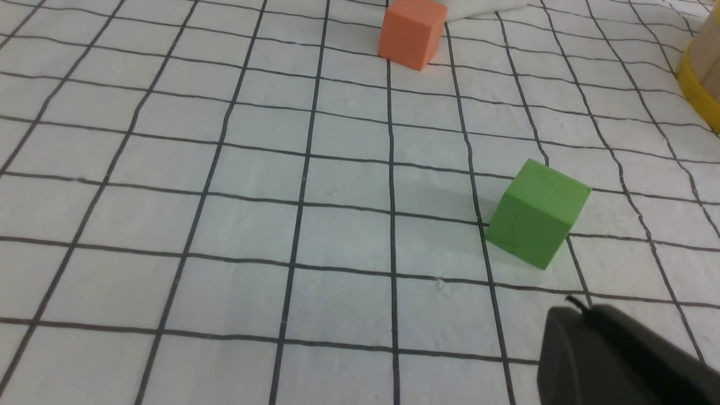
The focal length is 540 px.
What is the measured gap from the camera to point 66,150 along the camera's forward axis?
285 millimetres

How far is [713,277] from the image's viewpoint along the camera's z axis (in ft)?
0.94

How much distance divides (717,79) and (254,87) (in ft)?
1.08

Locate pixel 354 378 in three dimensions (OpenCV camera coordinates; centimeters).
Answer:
(-0.2, 7.1, 21.7)

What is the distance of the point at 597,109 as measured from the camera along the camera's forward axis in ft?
1.27

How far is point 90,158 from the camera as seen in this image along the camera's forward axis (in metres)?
0.28

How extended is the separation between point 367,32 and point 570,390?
0.37m

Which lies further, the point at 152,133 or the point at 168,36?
the point at 168,36

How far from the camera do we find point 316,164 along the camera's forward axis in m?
0.30

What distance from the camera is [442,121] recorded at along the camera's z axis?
1.153 feet

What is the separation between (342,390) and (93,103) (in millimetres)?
220

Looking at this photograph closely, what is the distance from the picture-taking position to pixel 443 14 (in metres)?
0.38

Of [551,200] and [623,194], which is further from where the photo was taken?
[623,194]

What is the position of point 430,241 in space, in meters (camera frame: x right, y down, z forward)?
(0.036, 0.020, 0.276)

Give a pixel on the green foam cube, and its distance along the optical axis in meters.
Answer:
[538, 212], 0.254 meters

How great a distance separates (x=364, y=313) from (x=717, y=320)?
177 millimetres

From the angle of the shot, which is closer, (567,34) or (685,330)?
(685,330)

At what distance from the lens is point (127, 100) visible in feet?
1.05
